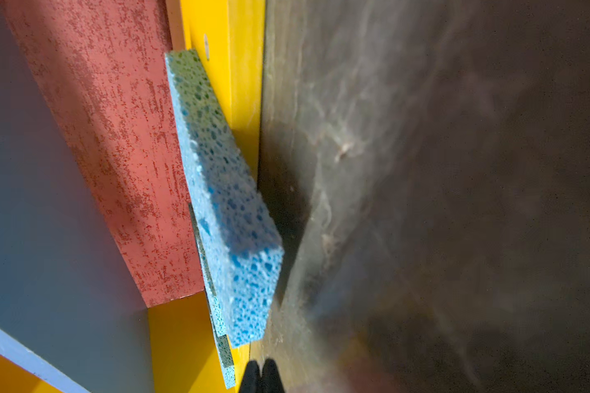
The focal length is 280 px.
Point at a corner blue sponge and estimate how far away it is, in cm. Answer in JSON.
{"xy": [241, 239], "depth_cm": 8.0}
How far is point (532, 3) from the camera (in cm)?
2.8
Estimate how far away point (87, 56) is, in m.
0.368
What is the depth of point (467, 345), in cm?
4.3
